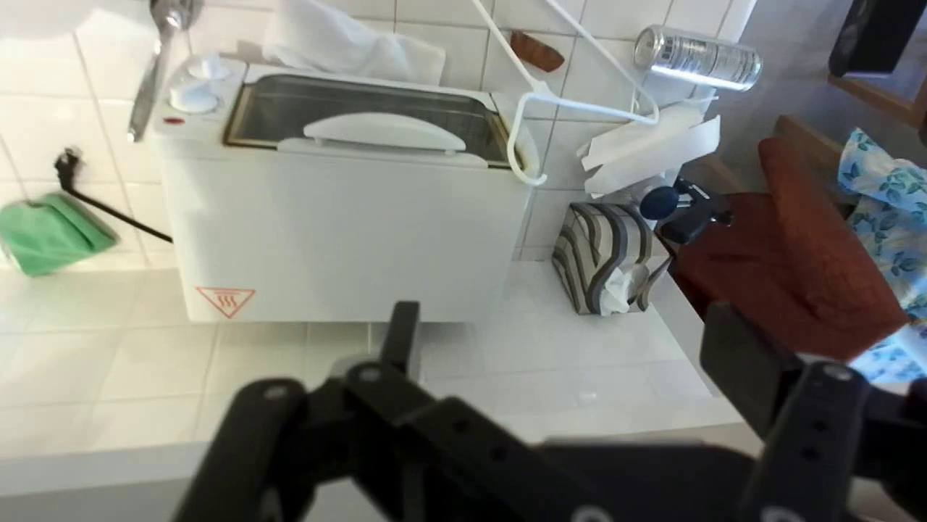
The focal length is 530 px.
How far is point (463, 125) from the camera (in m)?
0.601
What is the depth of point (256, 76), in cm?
56.5
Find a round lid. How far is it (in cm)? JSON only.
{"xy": [661, 200], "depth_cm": 77.0}
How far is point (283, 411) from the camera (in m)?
0.102
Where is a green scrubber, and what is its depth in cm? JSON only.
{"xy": [53, 236], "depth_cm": 68.6}
